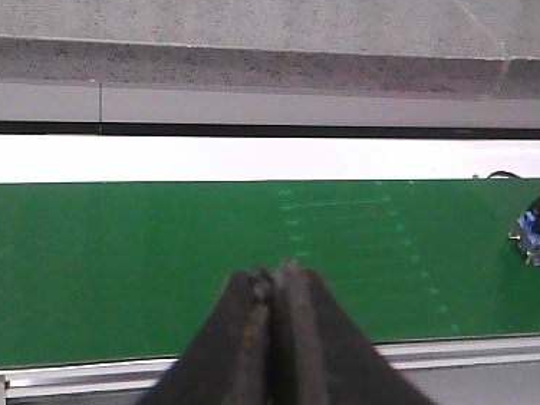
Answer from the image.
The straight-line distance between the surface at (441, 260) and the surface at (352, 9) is 350 mm.
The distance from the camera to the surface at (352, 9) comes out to 710 mm.
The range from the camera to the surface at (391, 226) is 472 mm.
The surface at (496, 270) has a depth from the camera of 448 mm.
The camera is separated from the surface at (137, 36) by 597 mm.
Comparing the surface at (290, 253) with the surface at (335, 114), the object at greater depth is the surface at (335, 114).
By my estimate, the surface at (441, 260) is 450 mm from the camera.
